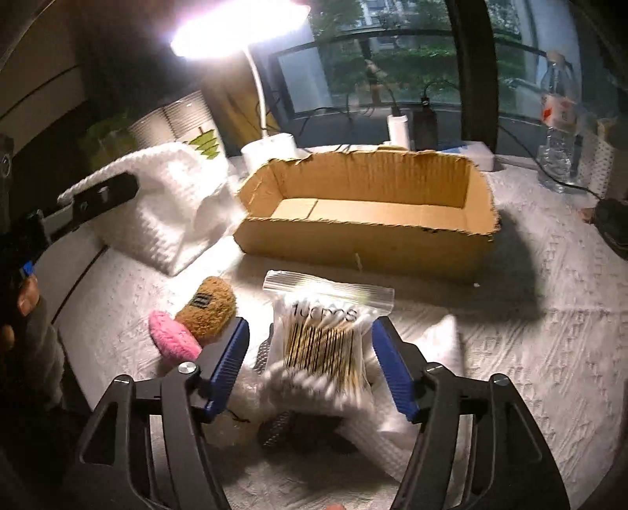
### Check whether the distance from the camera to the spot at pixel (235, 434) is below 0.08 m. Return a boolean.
False

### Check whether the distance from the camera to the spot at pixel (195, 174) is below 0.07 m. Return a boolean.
False

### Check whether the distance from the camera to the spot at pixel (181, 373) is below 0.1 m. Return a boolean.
True

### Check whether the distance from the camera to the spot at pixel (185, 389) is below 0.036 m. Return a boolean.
False

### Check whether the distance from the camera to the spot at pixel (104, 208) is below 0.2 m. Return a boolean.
True

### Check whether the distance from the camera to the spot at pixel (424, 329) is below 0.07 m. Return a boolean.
False

